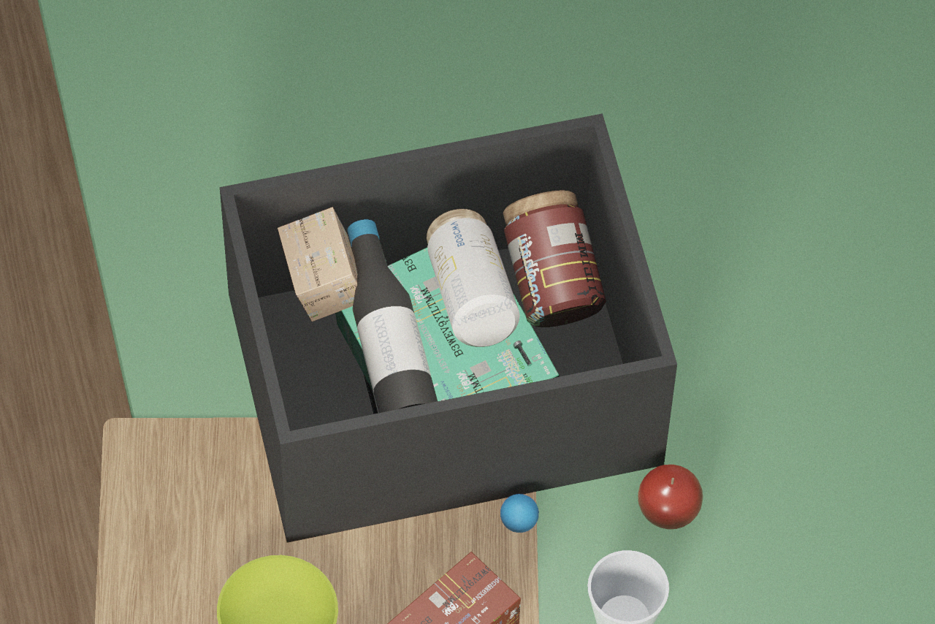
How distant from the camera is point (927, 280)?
3.981m

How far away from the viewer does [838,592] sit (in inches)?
149.59

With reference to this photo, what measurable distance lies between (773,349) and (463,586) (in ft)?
1.498

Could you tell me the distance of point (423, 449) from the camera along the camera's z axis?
3.705m

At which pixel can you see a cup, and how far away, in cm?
(627, 589), 378.1 cm

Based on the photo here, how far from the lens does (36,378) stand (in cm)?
464.2

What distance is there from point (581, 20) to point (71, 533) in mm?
939

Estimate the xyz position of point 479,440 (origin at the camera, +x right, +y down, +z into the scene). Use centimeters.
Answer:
(1.2, 12.9, 371.9)

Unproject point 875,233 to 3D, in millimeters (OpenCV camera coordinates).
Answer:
(439, -85, 4009)

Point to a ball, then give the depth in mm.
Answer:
(519,513), 3795 mm

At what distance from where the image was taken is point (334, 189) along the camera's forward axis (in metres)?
3.800

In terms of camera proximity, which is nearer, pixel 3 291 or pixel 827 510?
pixel 827 510

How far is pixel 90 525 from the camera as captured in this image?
454.3cm

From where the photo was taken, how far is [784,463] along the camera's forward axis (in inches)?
152.40

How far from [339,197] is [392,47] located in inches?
13.85

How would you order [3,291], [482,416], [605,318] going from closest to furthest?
[482,416] → [605,318] → [3,291]

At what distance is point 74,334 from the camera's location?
467.3 centimetres

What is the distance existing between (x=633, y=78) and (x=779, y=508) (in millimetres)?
544

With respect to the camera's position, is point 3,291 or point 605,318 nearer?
point 605,318
